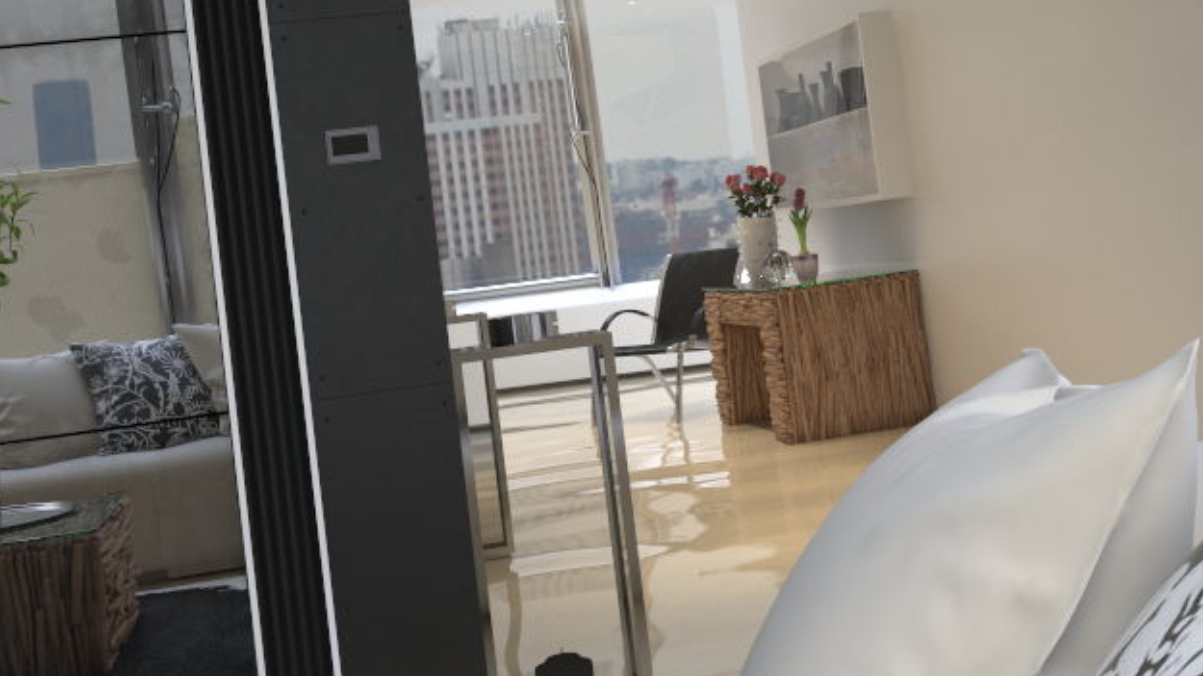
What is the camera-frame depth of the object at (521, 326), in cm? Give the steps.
Edges: (486, 332), (558, 323)
True size across the view: about 15.9 cm
Size in the image = sqrt((558 - 486)^2 + (332 - 323)^2) = 73 px
Focal length: about 1710 px
Depth = focal length * true size / size in the image = 1710 * 15.9 / 73 = 372.5 cm
